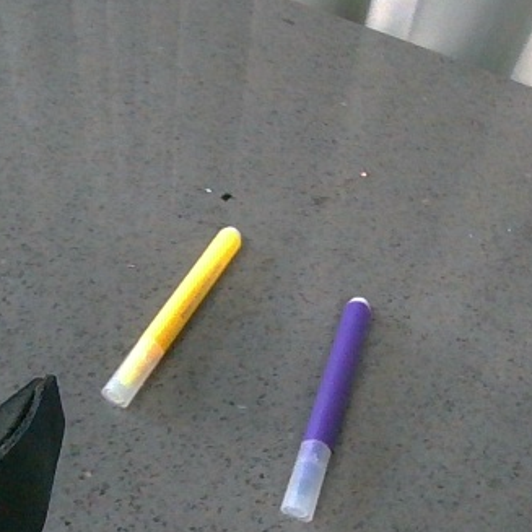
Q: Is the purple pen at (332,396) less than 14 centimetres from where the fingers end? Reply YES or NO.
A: NO
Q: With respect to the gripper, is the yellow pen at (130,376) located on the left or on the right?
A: left
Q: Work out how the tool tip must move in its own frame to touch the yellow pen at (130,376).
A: 7.2 centimetres left, then 14.9 centimetres down, then 18.1 centimetres forward
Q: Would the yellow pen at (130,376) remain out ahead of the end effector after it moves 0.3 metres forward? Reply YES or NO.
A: NO
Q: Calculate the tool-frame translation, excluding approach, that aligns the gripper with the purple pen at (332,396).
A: 3.2 centimetres right, then 16.2 centimetres down
